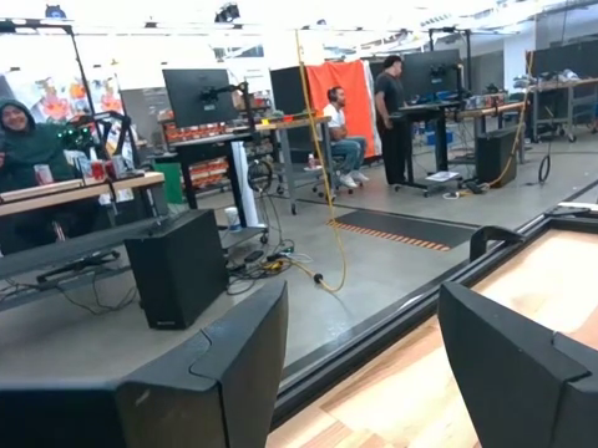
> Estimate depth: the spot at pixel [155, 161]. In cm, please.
306.1
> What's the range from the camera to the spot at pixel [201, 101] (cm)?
292.1
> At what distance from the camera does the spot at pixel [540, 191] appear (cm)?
360.1
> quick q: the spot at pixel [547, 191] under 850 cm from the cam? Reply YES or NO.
YES
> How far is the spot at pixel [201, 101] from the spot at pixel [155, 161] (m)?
0.566
